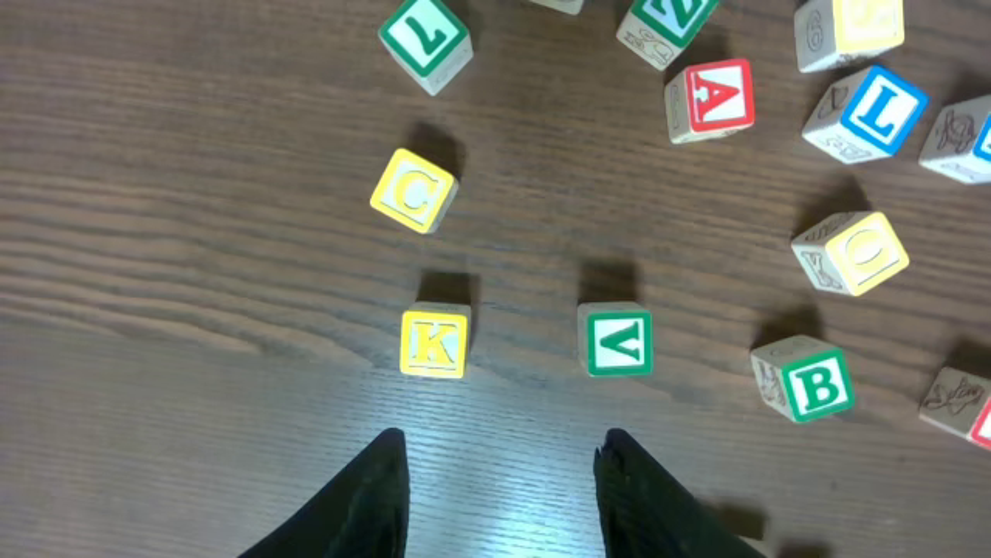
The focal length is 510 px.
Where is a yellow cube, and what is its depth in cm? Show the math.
Pixel: (418, 186)
Edges: (382, 175), (447, 209)
Apparent span = √((447 - 382)² + (209 - 175)²) = 73 px
Physical span ≈ 3.3 cm
Distance from the camera = focal length · physical span / apparent span = 510 · 3.3 / 73 = 23.1 cm
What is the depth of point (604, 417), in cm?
26.8
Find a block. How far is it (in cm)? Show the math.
Pixel: (864, 117)
Edges: (827, 92), (903, 140)
Apparent span = √((903 - 827)² + (140 - 92)²) = 90 px
Physical span ≈ 4.0 cm
Distance from the camera = focal length · physical span / apparent span = 510 · 4.0 / 90 = 22.7 cm
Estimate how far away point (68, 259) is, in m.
0.263
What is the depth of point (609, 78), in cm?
25.1
